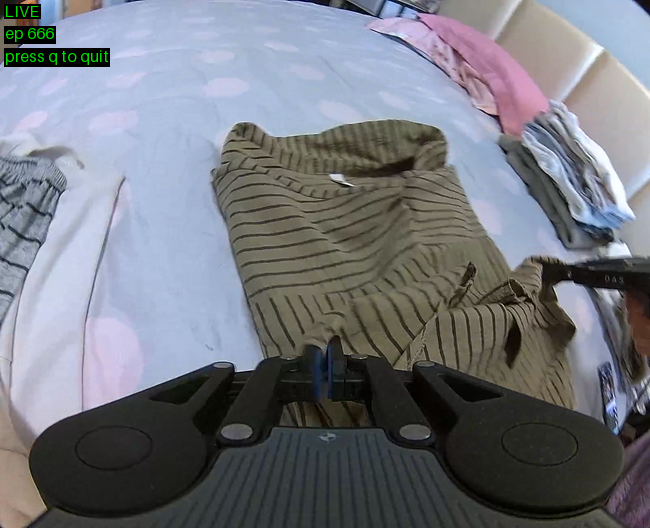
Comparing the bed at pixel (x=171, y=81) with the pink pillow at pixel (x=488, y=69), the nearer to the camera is the bed.
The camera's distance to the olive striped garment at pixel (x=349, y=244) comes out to 27.0 cm.
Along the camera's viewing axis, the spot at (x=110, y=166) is 24.6 cm out.
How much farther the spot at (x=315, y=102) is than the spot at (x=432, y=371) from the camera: 32.6 cm.
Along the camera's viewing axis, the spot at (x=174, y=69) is 37.2 cm out.
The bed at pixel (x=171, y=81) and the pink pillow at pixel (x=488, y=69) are 89.2 cm apart.
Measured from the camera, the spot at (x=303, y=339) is 20.1 cm away.
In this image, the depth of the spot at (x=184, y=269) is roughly 22.6 cm.
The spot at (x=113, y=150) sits 25.9 cm from the camera.
